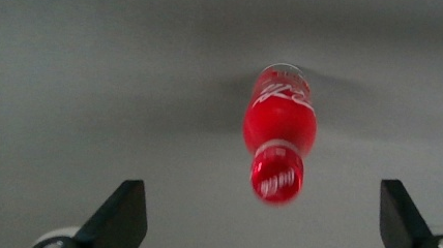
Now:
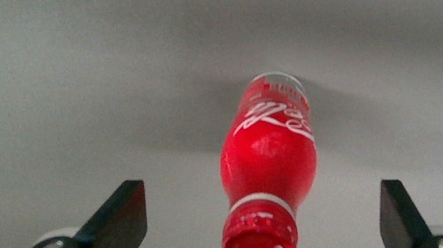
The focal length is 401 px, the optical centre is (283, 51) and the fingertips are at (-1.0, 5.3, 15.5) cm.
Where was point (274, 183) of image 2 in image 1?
[285, 137]
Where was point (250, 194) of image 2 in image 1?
[268, 141]
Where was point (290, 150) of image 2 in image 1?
[296, 114]
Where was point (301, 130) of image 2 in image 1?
[304, 102]
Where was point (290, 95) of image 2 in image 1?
[294, 79]
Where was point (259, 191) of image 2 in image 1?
[275, 138]
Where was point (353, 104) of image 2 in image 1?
[349, 89]
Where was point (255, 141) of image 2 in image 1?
[268, 109]
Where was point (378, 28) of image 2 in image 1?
[366, 24]
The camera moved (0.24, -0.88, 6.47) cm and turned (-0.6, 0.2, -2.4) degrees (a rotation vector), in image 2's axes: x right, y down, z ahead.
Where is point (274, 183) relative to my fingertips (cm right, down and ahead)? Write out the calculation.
In image 1: (285, 137)
Lens distortion: small
With the camera's turn undone = (285, 137) rotated by (0.6, -0.2, 2.4) degrees = (280, 133)
Shift in y = 133 - 183 = -50 px
Pixels from centre = 133 - 51 = 82 px
Depth = (focal length × move down - pixels from centre × move ahead) / shift = (401 × (-0.88) - 82 × 6.47) / (-50) = (-352.88 - 530.54) / (-50) = -883.42 / (-50) = 17.7 cm
Right of the camera = (x - centre x) × depth / focal length = (274 - 283) × 17.7 / 401 = -0.4 cm
Down from the camera = (y - centre y) × depth / focal length = (183 - 51) × 17.7 / 401 = 5.8 cm
From the fingertips = (right, down, depth) - fingertips = (-0.4, 5.8, 17.7) - (-1.0, 5.3, 15.5) = (0.6, 0.5, 2.2) cm
Between the fingers? no
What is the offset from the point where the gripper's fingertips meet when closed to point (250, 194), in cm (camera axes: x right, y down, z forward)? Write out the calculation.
In image 1: (268, 141)
Lens distortion: small
With the camera's turn undone = (268, 141) rotated by (0.6, -0.2, 2.4) degrees = (263, 136)
Shift in y = 136 - 194 = -58 px
Pixels from centre = 136 - 51 = 85 px
Depth = (focal length × move down - pixels from centre × move ahead) / shift = (401 × (-0.88) - 85 × 6.47) / (-58) = (-352.88 - 549.95) / (-58) = -902.83 / (-58) = 15.6 cm
Right of the camera = (x - centre x) × depth / focal length = (250 - 283) × 15.6 / 401 = -1.3 cm
Down from the camera = (y - centre y) × depth / focal length = (194 - 51) × 15.6 / 401 = 5.6 cm
From the fingertips = (right, down, depth) - fingertips = (-1.3, 5.6, 15.6) - (-1.0, 5.3, 15.5) = (-0.3, 0.3, 0.1) cm
Between the fingers? yes
